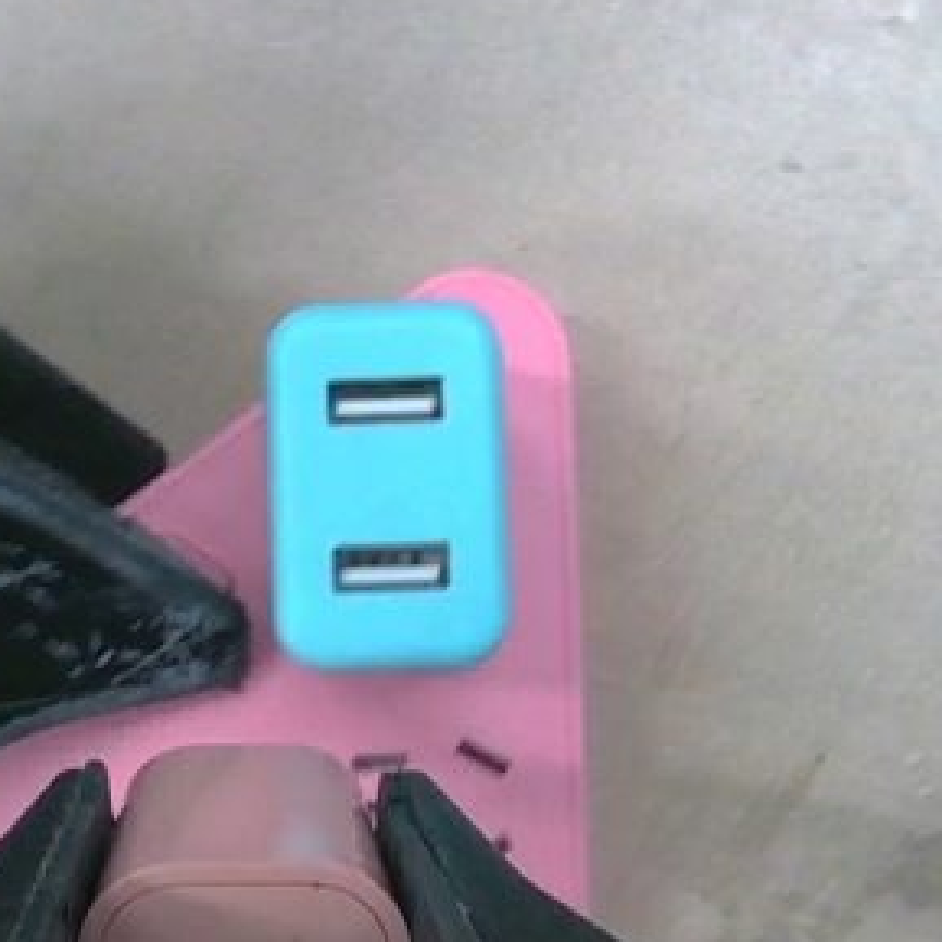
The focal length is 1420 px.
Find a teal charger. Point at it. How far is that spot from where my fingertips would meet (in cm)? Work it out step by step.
Where the fingertips would meet: pixel (250, 809), depth ≈ 14.8 cm
Teal charger: pixel (389, 438), depth ≈ 15.3 cm
Forward = object depth − fingertip depth = 15.3 − 14.8 = 0.5 cm
Right of the fingertips ≈ 1.5 cm
Down from the fingertips ≈ -3.9 cm
Distance = √(forward² + right² + down²) = √(0.5² + 1.5² + (-3.9)²) = 4.2 cm
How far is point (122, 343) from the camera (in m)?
0.241
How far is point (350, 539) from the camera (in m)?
0.153
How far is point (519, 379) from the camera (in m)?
0.196
